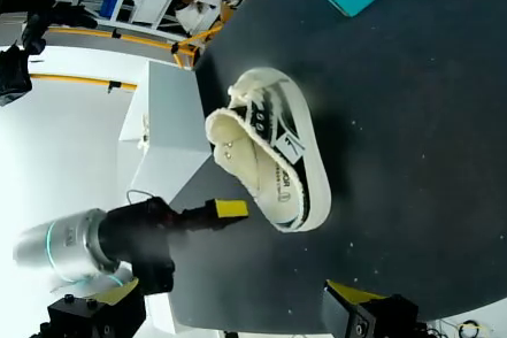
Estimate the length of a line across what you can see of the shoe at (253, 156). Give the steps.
Physical size ~ 12.4 cm
Edges: (221, 166), (315, 140)
Size in pixels = sqrt((315 - 221)**2 + (166 - 140)**2) = 98 px
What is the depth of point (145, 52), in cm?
183.8
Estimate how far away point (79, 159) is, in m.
1.445
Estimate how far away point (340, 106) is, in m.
0.267
